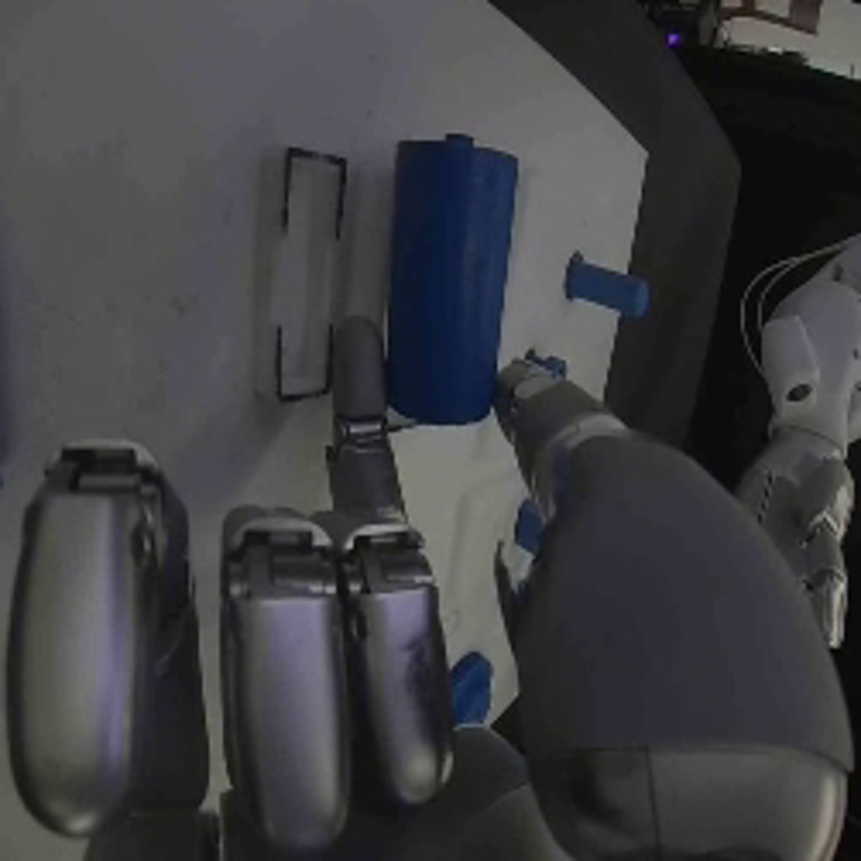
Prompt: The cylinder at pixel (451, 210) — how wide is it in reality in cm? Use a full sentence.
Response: The real-world width of the cylinder at pixel (451, 210) is close to 3.0 centimeters.

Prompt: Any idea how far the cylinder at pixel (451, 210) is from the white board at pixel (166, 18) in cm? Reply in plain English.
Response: Straight-line distance, the cylinder at pixel (451, 210) to the white board at pixel (166, 18): 8.3 centimeters.

